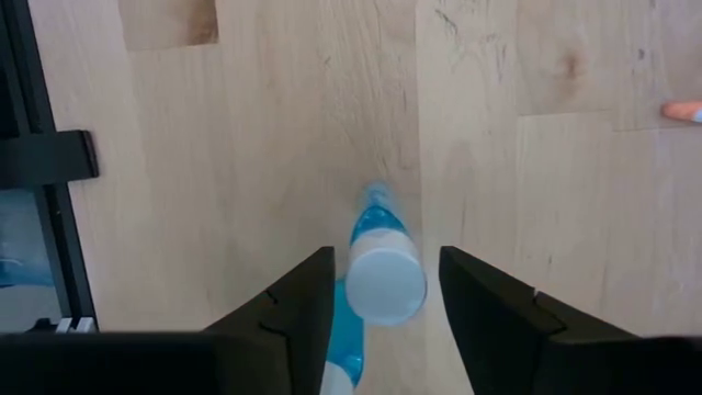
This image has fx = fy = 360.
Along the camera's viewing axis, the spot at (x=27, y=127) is 0.183 meters out.
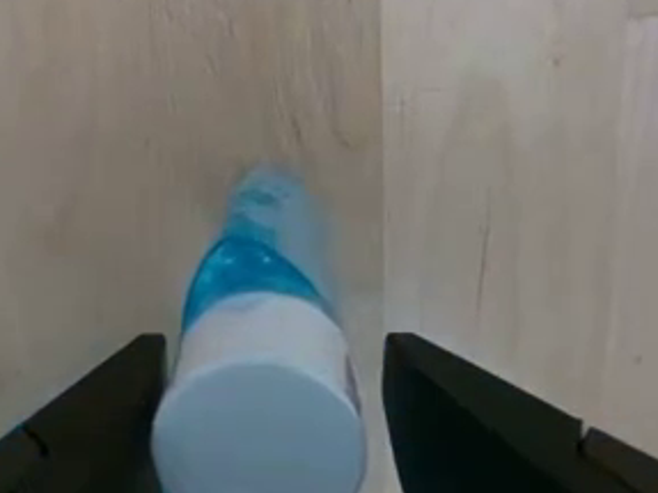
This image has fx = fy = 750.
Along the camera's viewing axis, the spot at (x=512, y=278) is 0.170 meters out.
